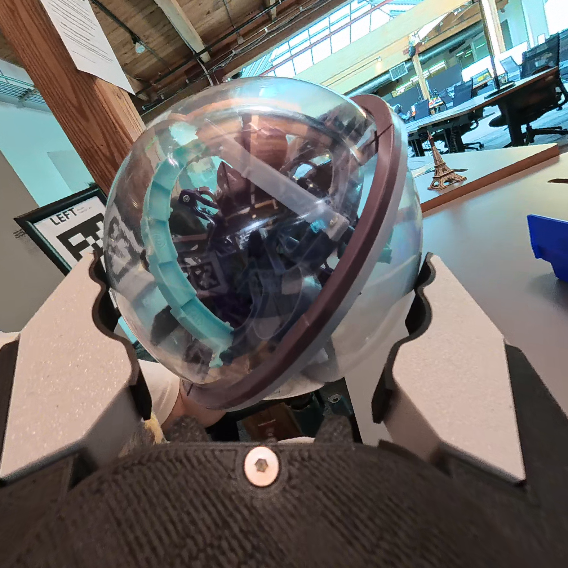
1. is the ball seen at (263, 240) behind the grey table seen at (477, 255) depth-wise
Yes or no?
No.
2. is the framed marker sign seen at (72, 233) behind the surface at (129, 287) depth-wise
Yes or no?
Yes.
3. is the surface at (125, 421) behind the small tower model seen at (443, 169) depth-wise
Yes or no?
No.
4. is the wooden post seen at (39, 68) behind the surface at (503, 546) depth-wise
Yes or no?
Yes.
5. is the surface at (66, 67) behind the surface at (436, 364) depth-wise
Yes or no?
Yes.
